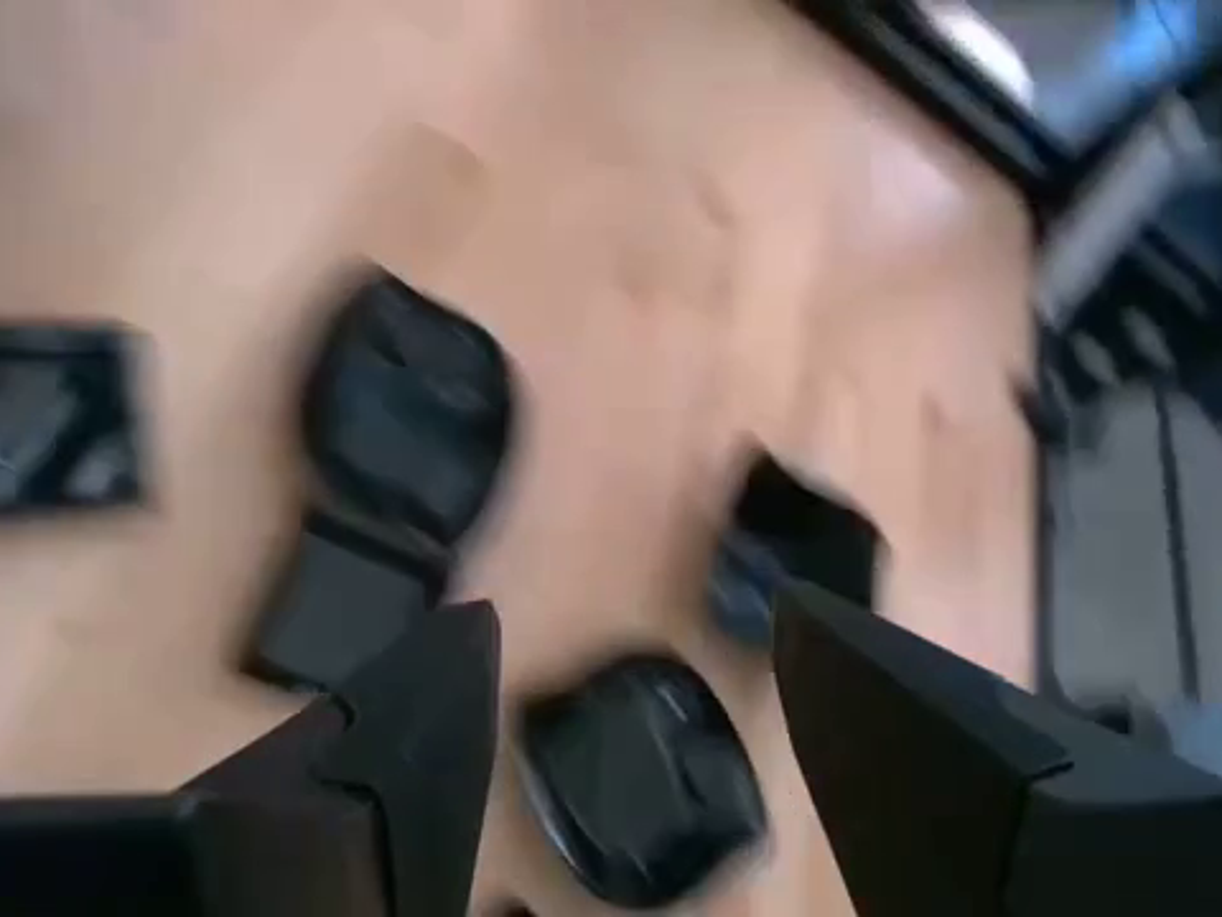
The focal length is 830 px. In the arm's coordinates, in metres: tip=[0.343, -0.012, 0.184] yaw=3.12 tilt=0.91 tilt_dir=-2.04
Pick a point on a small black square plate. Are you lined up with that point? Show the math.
Small black square plate: pixel (26, 444)
Spot straight below the gripper: (300, 751)
Error right in the picture ≈ -0.094 m
Error up in the picture ≈ 0.080 m
Picture right, in the arm's axes = (cos(yaw), sin(yaw)) = (cos(3.12), sin(3.12)) = (-1.000, 0.022)
Picture up, in the arm's axes = (-sin(yaw), cos(yaw)) = (-0.022, -1.000)
Move = error right · picture right + error up · picture up = -0.094 · (-1.000, 0.022) + 0.080 · (-0.022, -1.000) = (0.092, -0.082) m
Target = tip + move = (0.343, -0.012) + (0.092, -0.082) = (0.435, -0.094) m
Distance to move = √(0.092² + (-0.082)²) = 0.123 m
Lined up (within 0.02 m)? 0.123 ≥ 0.02, so no
